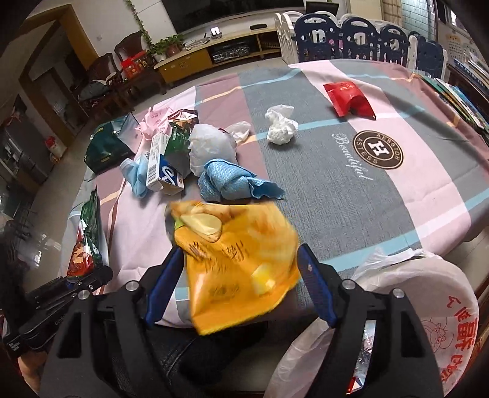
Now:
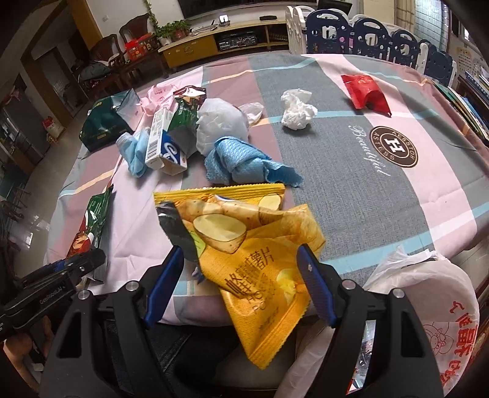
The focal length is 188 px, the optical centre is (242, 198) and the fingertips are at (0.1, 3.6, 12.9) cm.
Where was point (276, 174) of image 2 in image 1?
[261, 190]
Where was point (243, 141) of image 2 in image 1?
[229, 162]
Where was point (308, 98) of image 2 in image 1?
[291, 113]
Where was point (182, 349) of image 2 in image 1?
[187, 351]
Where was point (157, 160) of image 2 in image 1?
[157, 183]
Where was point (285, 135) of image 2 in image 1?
[271, 151]
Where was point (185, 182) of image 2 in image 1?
[183, 200]
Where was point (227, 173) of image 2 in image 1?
[217, 192]
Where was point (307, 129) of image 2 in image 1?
[291, 143]
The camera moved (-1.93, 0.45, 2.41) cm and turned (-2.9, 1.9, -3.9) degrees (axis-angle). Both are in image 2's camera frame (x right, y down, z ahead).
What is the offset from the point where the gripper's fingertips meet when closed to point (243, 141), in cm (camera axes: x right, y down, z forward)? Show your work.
In image 1: (229, 162)
Lens distortion: small
Without the rotation = (229, 162) rotated by (2.9, -1.9, 3.9) degrees = (225, 151)
Disparity in x = 225 - 243 = -18 px
Pixels from centre = 225 - 242 = -17 px
Depth = (focal length × move right - pixels from centre × move ahead) / disparity = (188 × (-1.93) - (-17) × 2.41) / (-18) = (-362.84 - (-40.97)) / (-18) = -321.87 / (-18) = 17.9 cm
Right of the camera ≈ 0.1 cm
Down from the camera ≈ -5.6 cm
From the fingertips = (right, down, depth) - fingertips = (0.1, -5.6, 17.9) - (0.1, 3.6, 12.9) = (0.0, -9.2, 5.0) cm
Would the fingertips close on that exact spot? no
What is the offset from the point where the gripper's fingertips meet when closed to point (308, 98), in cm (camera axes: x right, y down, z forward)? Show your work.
In image 1: (291, 113)
Lens distortion: too large to triangulate
Depth by eye ≈ 22.6 cm
Right of the camera ≈ 9.3 cm
Down from the camera ≈ -14.0 cm
From the fingertips = (right, down, depth) - fingertips = (9.3, -14.0, 22.6) - (0.1, 3.6, 12.9) = (9.2, -17.6, 9.7) cm
Would the fingertips close on that exact spot? no
